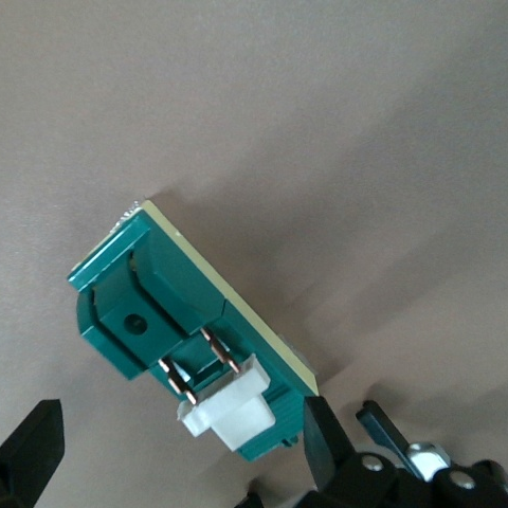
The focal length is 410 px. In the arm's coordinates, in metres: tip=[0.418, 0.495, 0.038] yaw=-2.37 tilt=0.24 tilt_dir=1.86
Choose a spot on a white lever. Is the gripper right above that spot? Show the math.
White lever: at (230, 413)
Where the gripper would land: (184, 404)
Gap right in the picture ≈ 0.018 m
Gap up in the picture ≈ -0.001 m
Picture right, in the arm's axes = (cos(yaw), sin(yaw)) = (cos(-2.37), sin(-2.37)) = (-0.717, -0.697)
Picture up, in the arm's axes = (-sin(yaw), cos(yaw)) = (0.697, -0.717)
Move = gap right × picture right + gap up × picture up = 0.018 × (-0.717, -0.697) + (-0.001) × (0.697, -0.717) = (-0.014, -0.012) m
Goal = tip + move = (0.418, 0.495) + (-0.014, -0.012) = (0.404, 0.483) m
Distance to move = √((-0.014)² + (-0.012)²) = 0.018 m
Lined up (within 0.02 m)? 0.018 < 0.02, so yes
